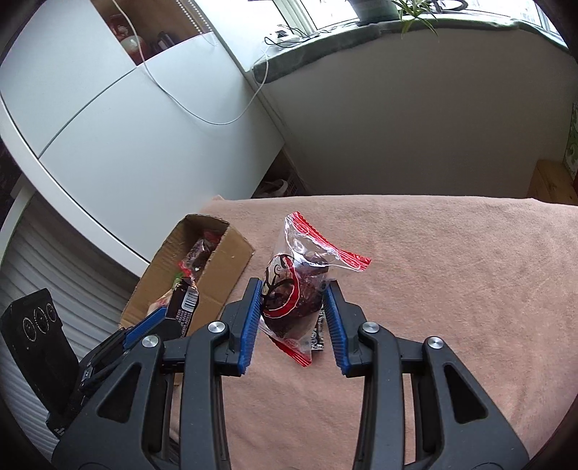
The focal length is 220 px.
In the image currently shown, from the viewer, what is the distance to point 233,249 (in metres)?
0.302

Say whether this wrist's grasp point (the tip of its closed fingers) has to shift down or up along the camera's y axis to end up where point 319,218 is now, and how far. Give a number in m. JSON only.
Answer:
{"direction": "up", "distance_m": 0.051}

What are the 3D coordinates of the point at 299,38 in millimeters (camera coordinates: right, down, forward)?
(40, -812, 695)

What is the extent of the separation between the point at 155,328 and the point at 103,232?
0.347m

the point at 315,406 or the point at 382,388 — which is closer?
the point at 382,388

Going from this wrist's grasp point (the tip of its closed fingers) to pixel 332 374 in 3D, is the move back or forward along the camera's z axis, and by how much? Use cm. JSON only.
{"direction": "forward", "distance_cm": 5.3}

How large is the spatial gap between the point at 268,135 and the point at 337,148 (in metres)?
0.249

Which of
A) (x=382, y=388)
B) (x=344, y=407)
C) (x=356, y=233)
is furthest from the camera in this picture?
(x=356, y=233)

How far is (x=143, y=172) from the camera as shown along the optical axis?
1.323 feet

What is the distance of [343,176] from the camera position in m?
0.843

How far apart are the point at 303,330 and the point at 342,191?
861mm

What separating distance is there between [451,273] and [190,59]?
0.732 metres

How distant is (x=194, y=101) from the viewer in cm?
48.7

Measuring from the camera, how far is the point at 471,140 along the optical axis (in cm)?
46.8

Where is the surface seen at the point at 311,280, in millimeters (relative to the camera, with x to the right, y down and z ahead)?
(10, 24, 104)

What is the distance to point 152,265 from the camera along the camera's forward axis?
14.03 inches

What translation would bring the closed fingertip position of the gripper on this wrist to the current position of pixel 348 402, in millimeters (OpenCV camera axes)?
(53, 126, 26)

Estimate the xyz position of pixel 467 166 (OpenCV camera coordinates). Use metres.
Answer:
(0.584, -0.204, 0.542)

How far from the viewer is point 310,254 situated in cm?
10.9

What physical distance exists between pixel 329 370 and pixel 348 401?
0.039m

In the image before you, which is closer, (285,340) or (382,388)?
(382,388)

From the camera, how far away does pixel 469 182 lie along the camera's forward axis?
0.581 m

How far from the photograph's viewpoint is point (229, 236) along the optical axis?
29.4 centimetres

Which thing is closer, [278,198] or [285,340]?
[285,340]

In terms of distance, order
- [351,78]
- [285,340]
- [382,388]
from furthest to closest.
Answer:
1. [351,78]
2. [285,340]
3. [382,388]

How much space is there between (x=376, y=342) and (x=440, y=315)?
0.522 feet

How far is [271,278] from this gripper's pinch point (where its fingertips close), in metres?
0.025
